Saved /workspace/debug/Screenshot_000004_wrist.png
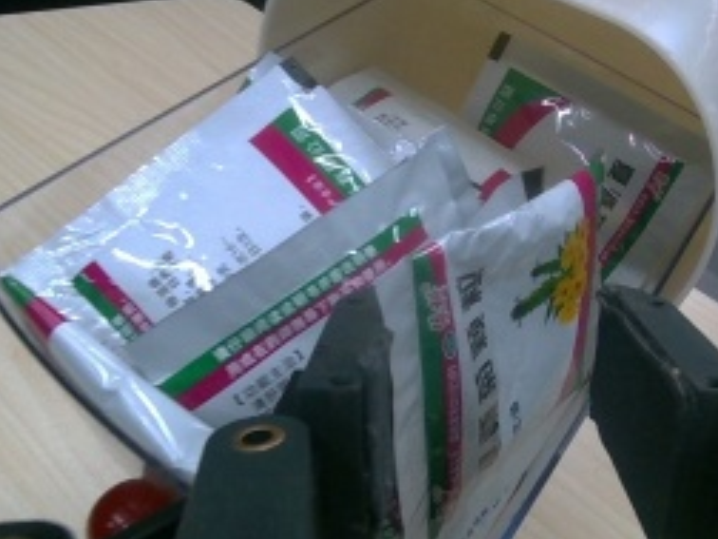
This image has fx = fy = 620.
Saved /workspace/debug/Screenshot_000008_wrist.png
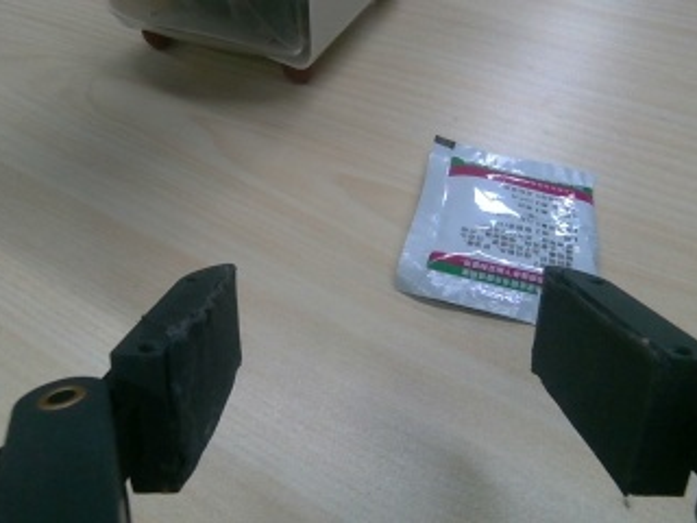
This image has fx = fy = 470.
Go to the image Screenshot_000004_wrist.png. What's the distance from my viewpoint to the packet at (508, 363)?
9.1 cm
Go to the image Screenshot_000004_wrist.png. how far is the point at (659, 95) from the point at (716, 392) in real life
14.2 cm
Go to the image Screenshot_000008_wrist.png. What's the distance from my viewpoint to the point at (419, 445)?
13.4 cm
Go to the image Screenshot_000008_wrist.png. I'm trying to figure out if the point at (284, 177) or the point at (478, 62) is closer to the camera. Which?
the point at (284, 177)
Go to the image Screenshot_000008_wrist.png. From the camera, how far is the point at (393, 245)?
18.0 cm
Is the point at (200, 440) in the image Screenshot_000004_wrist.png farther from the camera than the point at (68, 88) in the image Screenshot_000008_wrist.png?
no
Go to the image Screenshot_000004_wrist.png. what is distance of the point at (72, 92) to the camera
43.0 cm
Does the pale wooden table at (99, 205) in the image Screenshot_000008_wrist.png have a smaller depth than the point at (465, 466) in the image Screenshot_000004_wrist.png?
no
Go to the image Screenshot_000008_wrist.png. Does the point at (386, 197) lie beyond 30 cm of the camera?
no
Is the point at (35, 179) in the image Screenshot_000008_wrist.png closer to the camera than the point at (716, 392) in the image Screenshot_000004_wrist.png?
no
